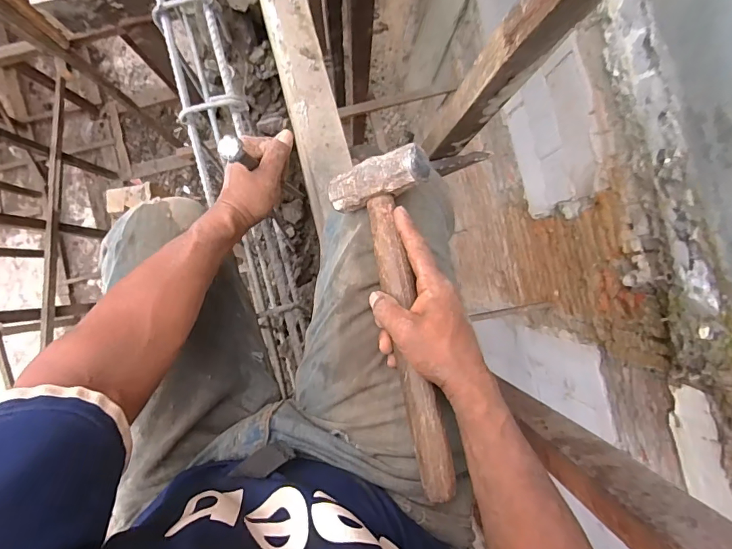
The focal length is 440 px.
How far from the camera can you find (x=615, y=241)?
1.498m

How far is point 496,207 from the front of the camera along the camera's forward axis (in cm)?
248.3

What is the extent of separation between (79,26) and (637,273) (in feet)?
5.505

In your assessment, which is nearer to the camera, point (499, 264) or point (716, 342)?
point (716, 342)

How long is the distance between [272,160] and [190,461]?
0.315 m

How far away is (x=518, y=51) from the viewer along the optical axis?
1.654ft

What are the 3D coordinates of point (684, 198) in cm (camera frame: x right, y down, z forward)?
(77.7, -18.6, 111.0)

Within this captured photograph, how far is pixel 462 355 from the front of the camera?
1.197 ft

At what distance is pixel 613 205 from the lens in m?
1.461

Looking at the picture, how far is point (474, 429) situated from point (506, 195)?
2122 mm

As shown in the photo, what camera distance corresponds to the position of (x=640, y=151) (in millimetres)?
1229

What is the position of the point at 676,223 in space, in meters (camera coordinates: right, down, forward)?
(0.786, -0.130, 1.153)

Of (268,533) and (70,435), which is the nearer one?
(70,435)

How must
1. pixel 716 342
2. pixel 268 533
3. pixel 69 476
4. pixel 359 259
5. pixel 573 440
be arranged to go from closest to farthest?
1. pixel 69 476
2. pixel 268 533
3. pixel 359 259
4. pixel 573 440
5. pixel 716 342

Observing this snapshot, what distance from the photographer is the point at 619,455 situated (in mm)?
586

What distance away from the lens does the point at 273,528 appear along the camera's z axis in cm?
30.1

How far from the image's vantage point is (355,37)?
142.4 cm

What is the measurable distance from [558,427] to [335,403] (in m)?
0.444

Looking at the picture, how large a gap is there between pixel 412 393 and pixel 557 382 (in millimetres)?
2036

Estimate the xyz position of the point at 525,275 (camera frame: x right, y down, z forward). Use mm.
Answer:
(823, 5, 2314)

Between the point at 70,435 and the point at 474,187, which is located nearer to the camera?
the point at 70,435

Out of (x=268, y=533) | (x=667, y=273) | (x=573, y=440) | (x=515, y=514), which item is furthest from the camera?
(x=667, y=273)

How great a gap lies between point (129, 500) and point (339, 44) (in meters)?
2.328
